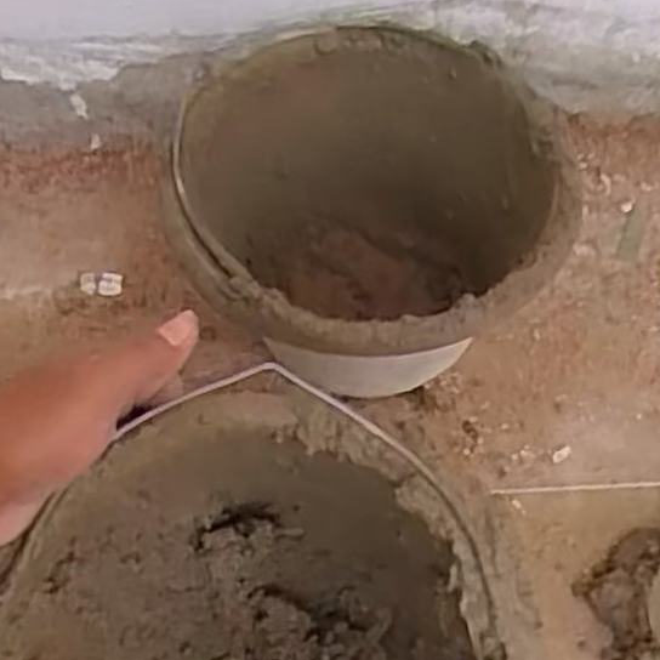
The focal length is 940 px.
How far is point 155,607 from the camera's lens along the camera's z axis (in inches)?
20.45

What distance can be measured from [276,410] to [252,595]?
0.18 meters

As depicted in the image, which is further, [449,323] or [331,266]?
[331,266]

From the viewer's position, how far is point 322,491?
21.30 inches

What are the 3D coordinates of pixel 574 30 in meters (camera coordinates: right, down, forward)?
(0.194, -0.237, 0.741)

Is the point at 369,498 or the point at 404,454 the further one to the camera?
the point at 369,498

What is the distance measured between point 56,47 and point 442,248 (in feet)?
1.17

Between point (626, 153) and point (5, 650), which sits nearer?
point (5, 650)

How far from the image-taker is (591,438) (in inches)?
26.47

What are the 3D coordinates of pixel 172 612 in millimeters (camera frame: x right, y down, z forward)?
(-88, 158, 531)

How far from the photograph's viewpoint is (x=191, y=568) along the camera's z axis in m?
0.53

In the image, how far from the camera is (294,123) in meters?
0.69

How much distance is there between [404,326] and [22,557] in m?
0.23

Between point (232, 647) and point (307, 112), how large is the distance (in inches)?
14.52

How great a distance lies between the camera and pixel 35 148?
862mm

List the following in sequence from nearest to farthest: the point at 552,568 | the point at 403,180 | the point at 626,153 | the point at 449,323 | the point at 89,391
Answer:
1. the point at 89,391
2. the point at 449,323
3. the point at 552,568
4. the point at 403,180
5. the point at 626,153

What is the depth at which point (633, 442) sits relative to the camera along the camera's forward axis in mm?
667

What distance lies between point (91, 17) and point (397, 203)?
0.28 m

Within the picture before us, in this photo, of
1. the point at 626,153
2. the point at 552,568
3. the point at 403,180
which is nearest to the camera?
the point at 552,568

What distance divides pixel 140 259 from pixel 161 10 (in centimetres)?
20.5

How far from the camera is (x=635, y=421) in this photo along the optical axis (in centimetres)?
67.5

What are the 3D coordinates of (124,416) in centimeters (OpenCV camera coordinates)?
(-9.0, 3.8, 41.8)

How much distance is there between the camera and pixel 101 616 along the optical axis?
1.547 feet
